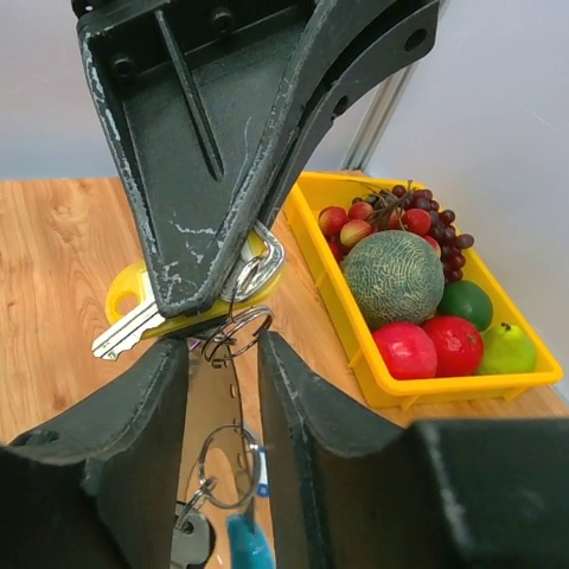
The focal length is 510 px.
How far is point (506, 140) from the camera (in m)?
0.698
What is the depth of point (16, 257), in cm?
58.6
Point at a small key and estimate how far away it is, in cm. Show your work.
Position in the image: (142, 319)
Edges: (97, 356), (157, 308)
Size in the image = √((157 - 97)² + (356 - 308)²) = 77 px
Real size ≈ 1.9 cm
Distance = focal length × real size / size in the image = 510 × 1.9 / 77 = 12.6 cm
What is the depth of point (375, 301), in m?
0.573
